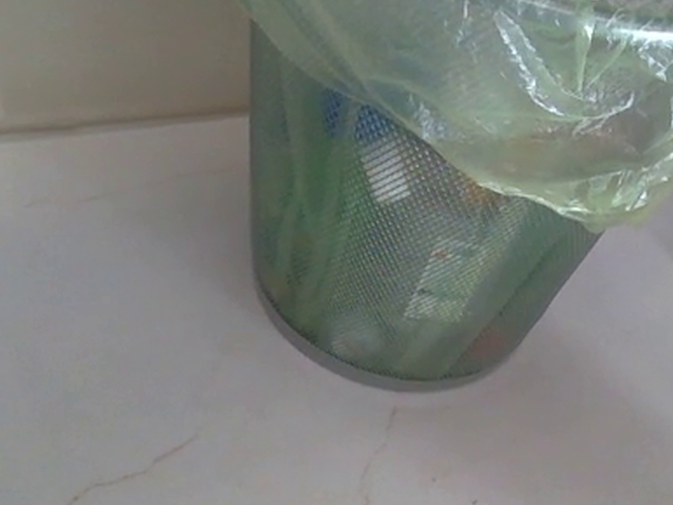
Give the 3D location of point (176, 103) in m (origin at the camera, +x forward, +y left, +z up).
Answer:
(0.620, 0.134, 0.126)

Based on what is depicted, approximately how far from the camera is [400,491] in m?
0.396

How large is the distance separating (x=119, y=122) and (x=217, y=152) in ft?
0.283

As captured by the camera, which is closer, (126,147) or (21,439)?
(21,439)

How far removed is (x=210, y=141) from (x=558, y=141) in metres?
0.379

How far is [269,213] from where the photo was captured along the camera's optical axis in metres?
0.402

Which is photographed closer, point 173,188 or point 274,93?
point 274,93

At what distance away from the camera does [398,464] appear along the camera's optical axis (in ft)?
1.340

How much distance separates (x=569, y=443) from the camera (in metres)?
0.434

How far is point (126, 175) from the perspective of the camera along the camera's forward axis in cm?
54.5

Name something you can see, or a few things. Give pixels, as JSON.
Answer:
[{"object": "tall grey-green mesh bin", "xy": [389, 267]}]

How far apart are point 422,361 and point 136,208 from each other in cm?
24.3

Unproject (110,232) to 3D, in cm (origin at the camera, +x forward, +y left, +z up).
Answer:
(50.3, 15.5, 1.3)

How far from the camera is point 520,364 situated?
473 millimetres

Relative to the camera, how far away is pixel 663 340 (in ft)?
1.667

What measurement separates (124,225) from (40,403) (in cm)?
14.8

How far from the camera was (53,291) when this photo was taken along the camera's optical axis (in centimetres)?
46.3
